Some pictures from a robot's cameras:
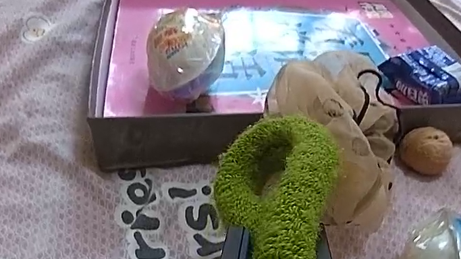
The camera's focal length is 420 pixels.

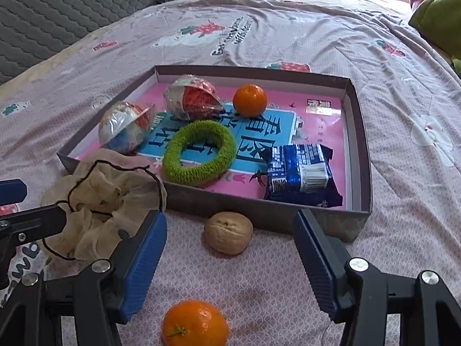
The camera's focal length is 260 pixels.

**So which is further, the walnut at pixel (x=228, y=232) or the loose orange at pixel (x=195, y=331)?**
The walnut

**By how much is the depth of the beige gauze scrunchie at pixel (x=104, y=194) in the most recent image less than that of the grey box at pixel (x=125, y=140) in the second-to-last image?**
0.031 m

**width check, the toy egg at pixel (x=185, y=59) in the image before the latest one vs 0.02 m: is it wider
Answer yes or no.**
Yes

